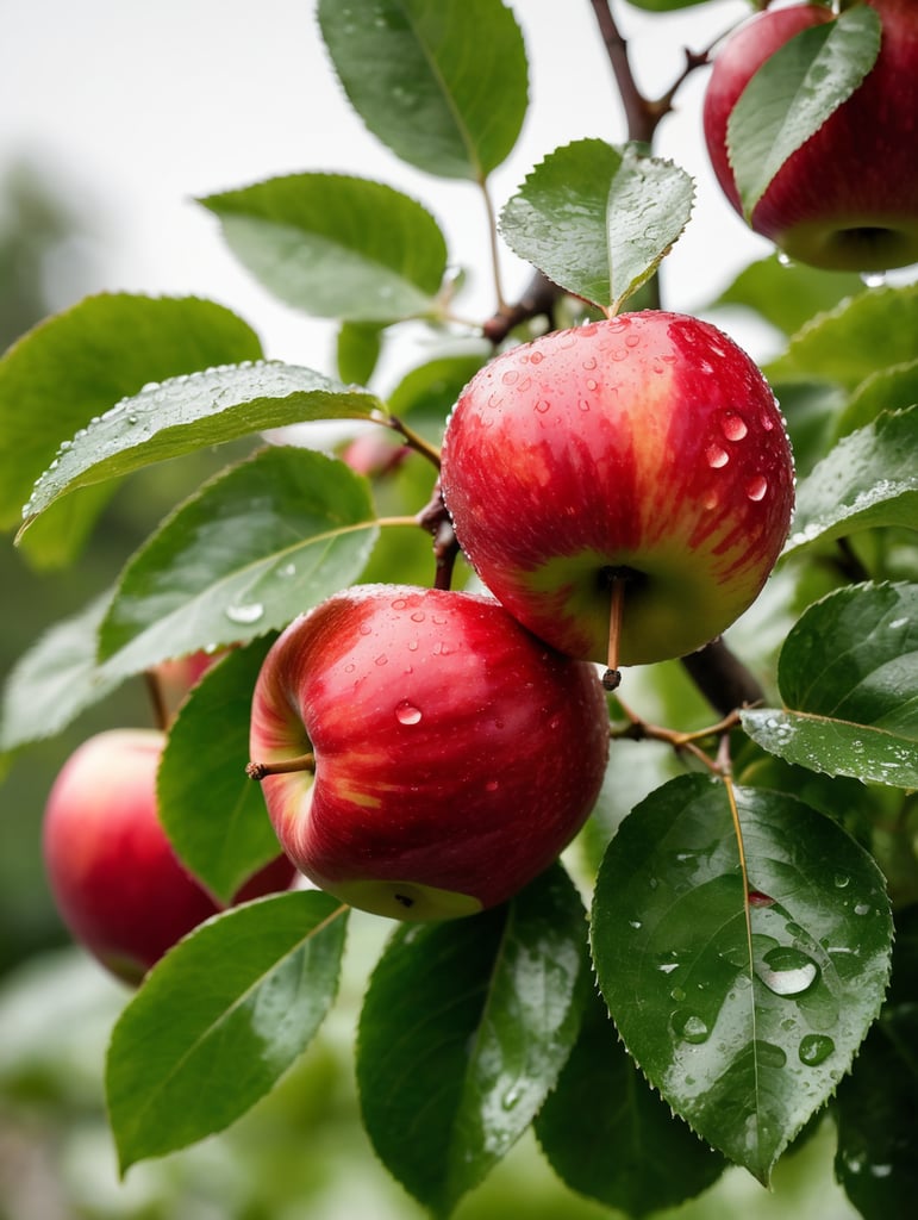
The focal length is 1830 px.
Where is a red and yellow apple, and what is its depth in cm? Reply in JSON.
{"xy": [424, 749], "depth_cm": 37.6}
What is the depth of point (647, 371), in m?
0.359
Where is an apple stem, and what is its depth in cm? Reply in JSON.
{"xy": [614, 630], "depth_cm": 36.2}
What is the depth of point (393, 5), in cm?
50.5
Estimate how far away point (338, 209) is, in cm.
55.1
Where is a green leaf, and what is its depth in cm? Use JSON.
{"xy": [738, 959], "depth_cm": 37.3}
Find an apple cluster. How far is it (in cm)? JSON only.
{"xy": [570, 585], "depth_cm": 37.5}
